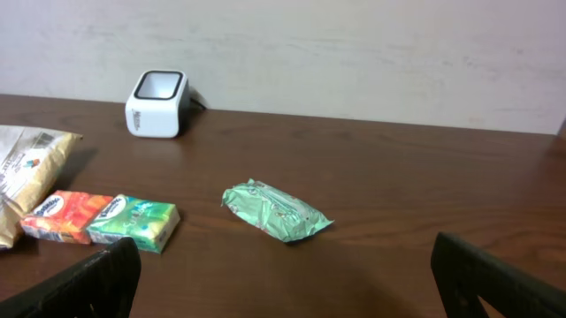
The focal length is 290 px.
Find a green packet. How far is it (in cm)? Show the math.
Location: (271, 210)
Opposite edges: (228, 189), (315, 232)
Span in pixels = √((315 − 228)² + (232 − 189)²) = 97 px
Actual span ≈ 10.7 cm
Depth = focal length × actual span / span in pixels = 290 × 10.7 / 97 = 32.0 cm
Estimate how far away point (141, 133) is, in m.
0.491
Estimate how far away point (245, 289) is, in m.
0.260
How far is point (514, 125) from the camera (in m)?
0.576
